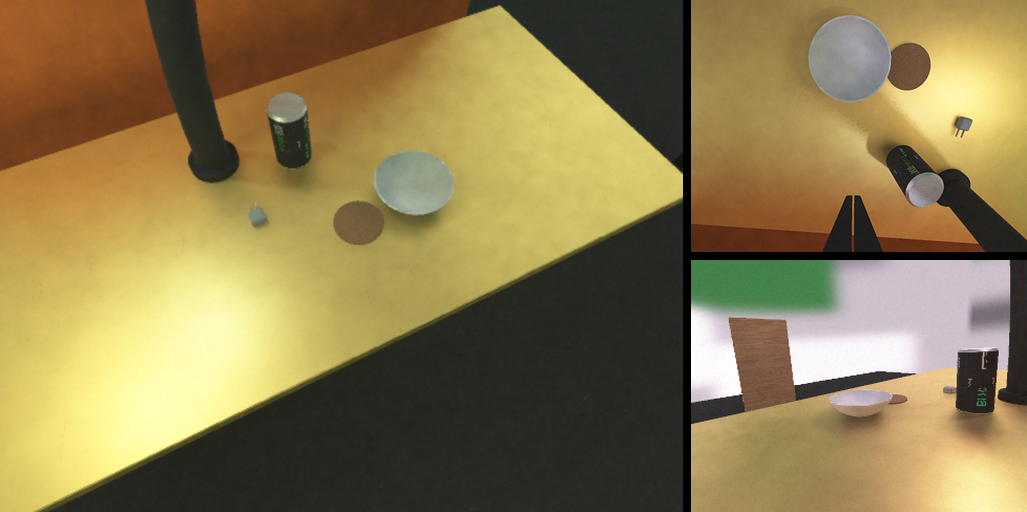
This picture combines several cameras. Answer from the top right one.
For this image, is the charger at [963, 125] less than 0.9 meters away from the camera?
yes
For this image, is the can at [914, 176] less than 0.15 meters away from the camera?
no
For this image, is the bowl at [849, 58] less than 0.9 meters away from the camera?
yes
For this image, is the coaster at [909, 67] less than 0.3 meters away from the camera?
no
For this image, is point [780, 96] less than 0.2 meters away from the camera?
no
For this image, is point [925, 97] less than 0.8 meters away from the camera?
yes
